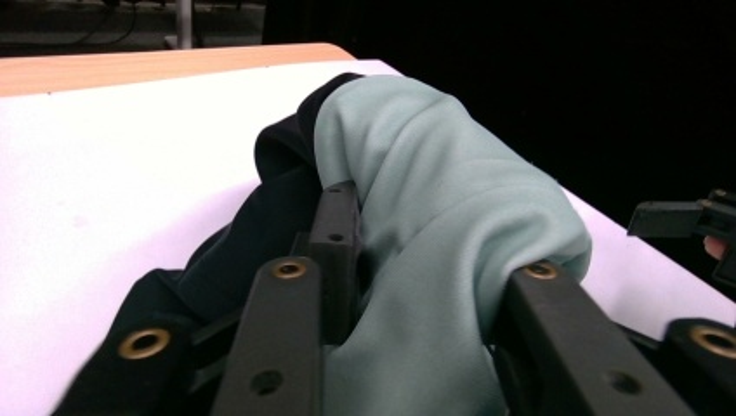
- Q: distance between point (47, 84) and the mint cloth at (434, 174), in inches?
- Approx. 15.4 inches.
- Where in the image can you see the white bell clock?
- I'd need a view that shows the white bell clock, and this one doesn't.
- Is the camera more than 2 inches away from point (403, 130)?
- Yes.
